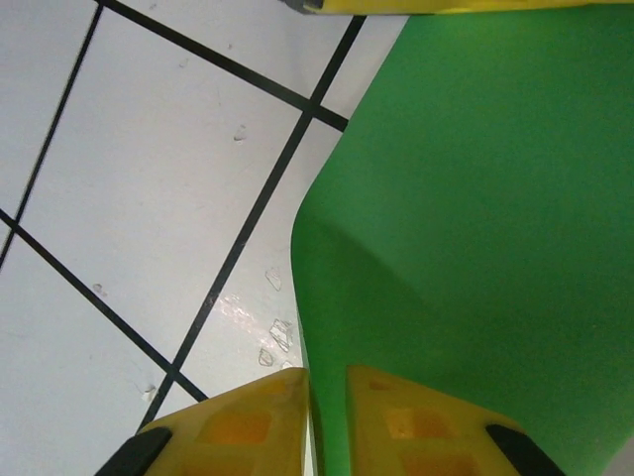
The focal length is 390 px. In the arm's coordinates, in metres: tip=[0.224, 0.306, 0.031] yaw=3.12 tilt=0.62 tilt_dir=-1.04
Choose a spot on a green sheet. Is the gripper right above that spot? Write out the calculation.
Green sheet: pixel (463, 233)
Spot straight below the gripper: (348, 366)
Offset right in the picture ≈ 0.032 m
Offset up in the picture ≈ 0.036 m
Picture right, in the arm's axes = (cos(yaw), sin(yaw)) = (cos(3.12), sin(3.12)) = (-1.000, 0.022)
Picture up, in the arm's axes = (-sin(yaw), cos(yaw)) = (-0.022, -1.000)
Move = offset right × picture right + offset up × picture up = 0.032 × (-1.000, 0.022) + 0.036 × (-0.022, -1.000) = (-0.033, -0.035) m
Goal = tip + move = (0.224, 0.306) + (-0.033, -0.035) = (0.191, 0.271) m
Length of the move = √((-0.033)² + (-0.035)²) = 0.048 m
Lined up (within 0.02 m)? 0.048 ≥ 0.02, so no
